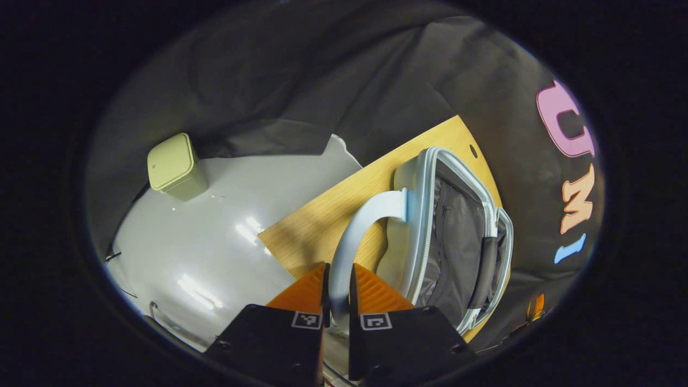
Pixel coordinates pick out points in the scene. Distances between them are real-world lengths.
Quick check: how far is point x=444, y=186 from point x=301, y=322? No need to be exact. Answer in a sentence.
Measured in 3D, the distance from point x=444, y=186 to point x=301, y=322 is 0.22 m.
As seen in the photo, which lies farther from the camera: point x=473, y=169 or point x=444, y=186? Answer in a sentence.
Between point x=473, y=169 and point x=444, y=186, the more distant from the lens is point x=473, y=169.
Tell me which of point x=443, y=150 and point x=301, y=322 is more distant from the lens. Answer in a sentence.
Comparing point x=443, y=150 with point x=301, y=322, the object at greater depth is point x=443, y=150.
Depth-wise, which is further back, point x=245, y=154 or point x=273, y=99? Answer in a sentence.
Between point x=245, y=154 and point x=273, y=99, the more distant from the lens is point x=245, y=154.
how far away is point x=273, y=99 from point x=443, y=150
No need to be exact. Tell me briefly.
The estimated distance from point x=273, y=99 to point x=443, y=150 is 0.54 m.
